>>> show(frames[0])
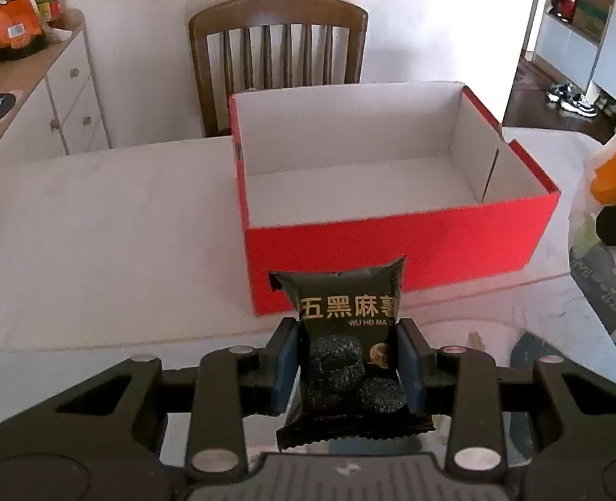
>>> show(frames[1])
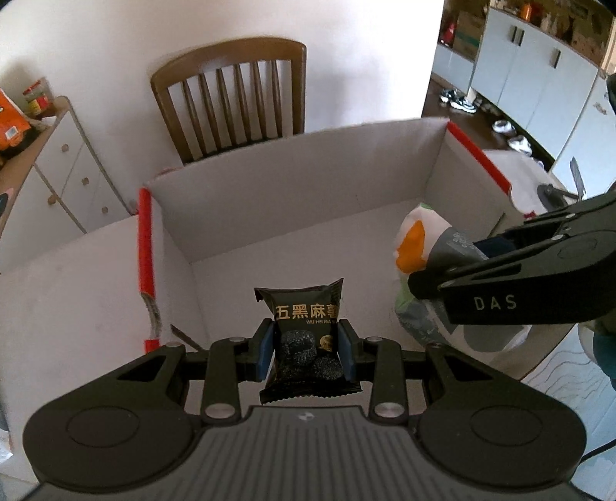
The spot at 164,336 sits 14.0cm from the camera.
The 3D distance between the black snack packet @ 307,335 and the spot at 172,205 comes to 14.9cm.
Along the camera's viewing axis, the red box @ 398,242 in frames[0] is 35.0cm out.
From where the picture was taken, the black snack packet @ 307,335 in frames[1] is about 13.7cm away.
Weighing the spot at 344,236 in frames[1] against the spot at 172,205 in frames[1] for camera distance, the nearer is the spot at 172,205 in frames[1].
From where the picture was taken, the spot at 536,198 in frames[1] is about 32.9cm away.
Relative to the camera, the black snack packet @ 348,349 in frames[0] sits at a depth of 13.9cm.
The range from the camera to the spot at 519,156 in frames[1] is 38.4cm.
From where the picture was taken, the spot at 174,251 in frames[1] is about 22.4cm away.
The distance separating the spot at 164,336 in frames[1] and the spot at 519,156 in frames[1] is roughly 56.4cm.
